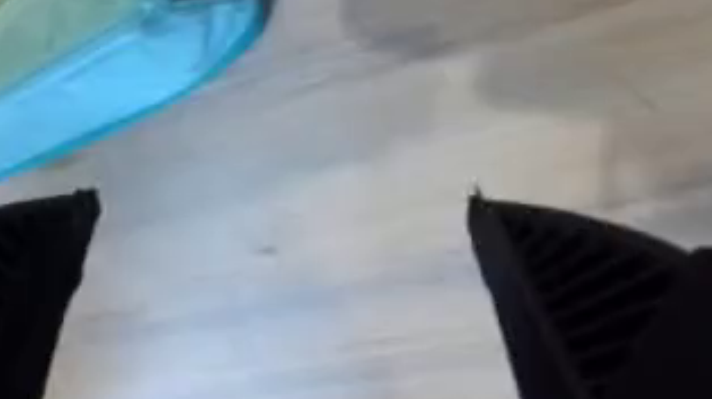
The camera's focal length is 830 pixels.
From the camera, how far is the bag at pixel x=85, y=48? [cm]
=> 32.7 centimetres.
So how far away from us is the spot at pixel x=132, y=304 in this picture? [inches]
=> 19.1 inches.
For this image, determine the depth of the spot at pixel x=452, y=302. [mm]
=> 432 millimetres.
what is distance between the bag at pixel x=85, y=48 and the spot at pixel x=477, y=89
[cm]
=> 17.7 centimetres.
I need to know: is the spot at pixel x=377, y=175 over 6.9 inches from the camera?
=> Yes.
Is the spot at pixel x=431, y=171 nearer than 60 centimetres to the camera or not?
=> Yes.
